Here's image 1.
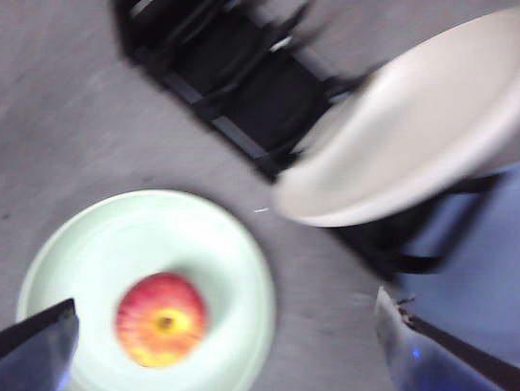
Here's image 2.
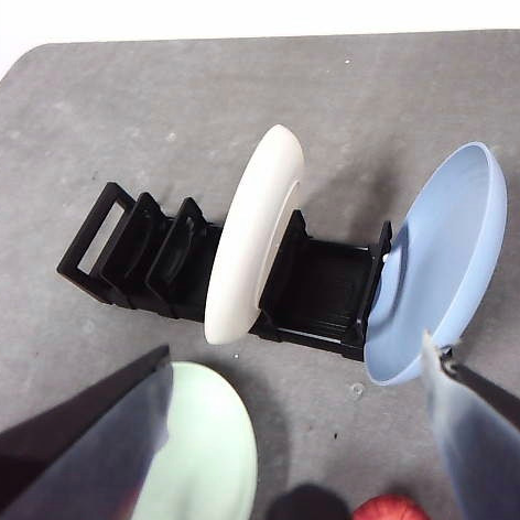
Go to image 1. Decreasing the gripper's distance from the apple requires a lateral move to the left.
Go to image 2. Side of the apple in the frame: right.
